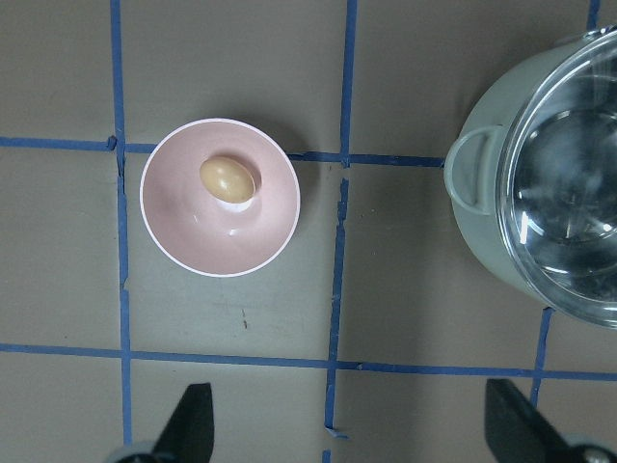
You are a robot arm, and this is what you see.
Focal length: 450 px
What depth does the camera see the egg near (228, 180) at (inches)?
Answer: ~17.5 inches
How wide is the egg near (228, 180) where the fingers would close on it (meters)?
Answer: ~0.042 meters
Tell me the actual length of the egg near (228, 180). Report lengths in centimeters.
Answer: ~6.0 centimeters
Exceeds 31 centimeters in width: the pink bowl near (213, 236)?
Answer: no
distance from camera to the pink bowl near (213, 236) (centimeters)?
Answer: ~47.7 centimeters
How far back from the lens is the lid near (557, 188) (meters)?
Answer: ~0.432 meters
